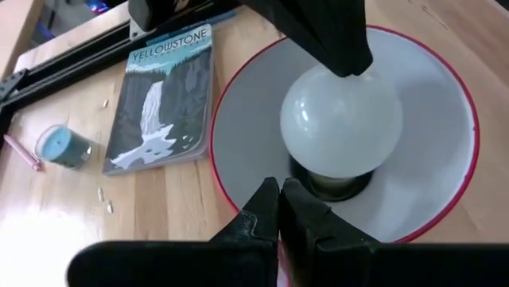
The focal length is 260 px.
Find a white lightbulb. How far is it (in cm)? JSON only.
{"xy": [342, 119], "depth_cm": 11.6}
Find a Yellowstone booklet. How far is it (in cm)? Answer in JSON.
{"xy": [162, 95], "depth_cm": 35.4}
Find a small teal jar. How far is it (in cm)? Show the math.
Pixel: (60, 147)
Edges: (42, 135), (84, 162)
Size in the image = sqrt((84 - 42)^2 + (162 - 135)^2) = 50 px
Physical size: about 6.6 cm
Distance from the camera = focal length * physical size / size in the image = 260 * 6.6 / 50 = 34.3 cm
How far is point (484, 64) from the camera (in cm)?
24.2
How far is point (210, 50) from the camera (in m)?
0.361
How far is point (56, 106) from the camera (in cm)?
43.8
